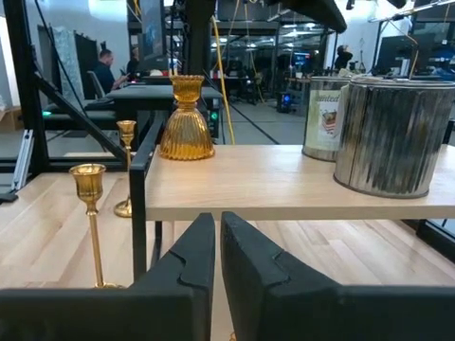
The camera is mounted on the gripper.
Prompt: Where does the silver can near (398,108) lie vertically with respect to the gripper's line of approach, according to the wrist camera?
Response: Should be 1.9 centimeters up.

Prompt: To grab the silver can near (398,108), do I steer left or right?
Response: Right!

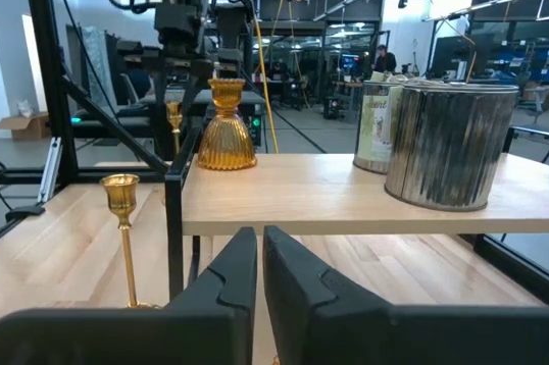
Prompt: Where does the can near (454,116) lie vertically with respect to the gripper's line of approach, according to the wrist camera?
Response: Should be 1.8 centimeters up.

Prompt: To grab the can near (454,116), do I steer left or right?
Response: Right!

